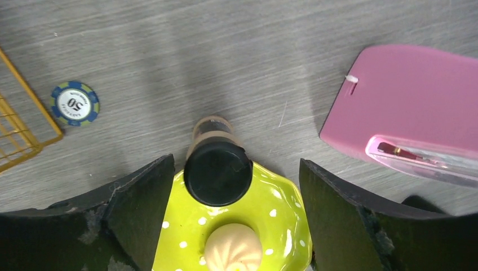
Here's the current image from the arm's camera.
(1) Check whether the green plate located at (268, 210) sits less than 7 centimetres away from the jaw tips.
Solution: No
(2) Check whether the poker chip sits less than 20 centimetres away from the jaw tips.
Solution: Yes
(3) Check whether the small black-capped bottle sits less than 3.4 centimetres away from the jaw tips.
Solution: Yes
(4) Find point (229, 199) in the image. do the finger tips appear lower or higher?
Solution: Higher
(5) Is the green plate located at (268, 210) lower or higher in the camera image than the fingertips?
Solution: Lower
